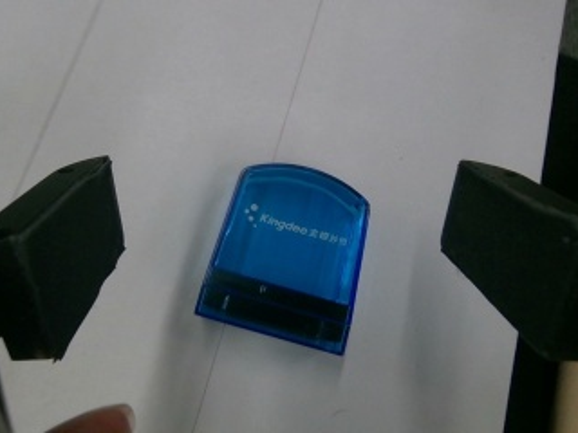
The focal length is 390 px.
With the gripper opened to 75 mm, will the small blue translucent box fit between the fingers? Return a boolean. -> True
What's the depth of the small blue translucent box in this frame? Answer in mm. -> Roughly 131 mm
